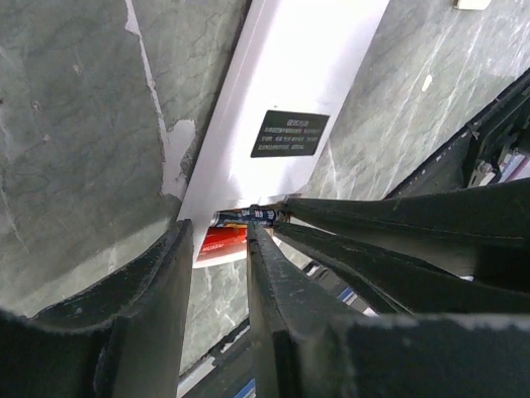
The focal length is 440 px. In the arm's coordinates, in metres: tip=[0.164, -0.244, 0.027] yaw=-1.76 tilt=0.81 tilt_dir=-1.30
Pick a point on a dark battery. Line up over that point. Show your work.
Dark battery: at (227, 217)
Where the gripper would land: (204, 219)
Error right in the image ≈ 0.009 m
Error up in the image ≈ -0.002 m
Image right, in the arm's axes = (cos(yaw), sin(yaw)) = (cos(-1.76), sin(-1.76)) = (-0.188, -0.982)
Image up, in the arm's axes = (-sin(yaw), cos(yaw)) = (0.982, -0.188)
Move = error right × image right + error up × image up = 0.009 × (-0.188, -0.982) + (-0.002) × (0.982, -0.188) = (-0.004, -0.008) m
Target = tip + move = (0.164, -0.244) + (-0.004, -0.008) = (0.160, -0.252) m
Distance to move = √((-0.004)² + (-0.008)²) = 0.009 m
Lined up to begin with (within 0.02 m)? 0.009 < 0.02, so yes
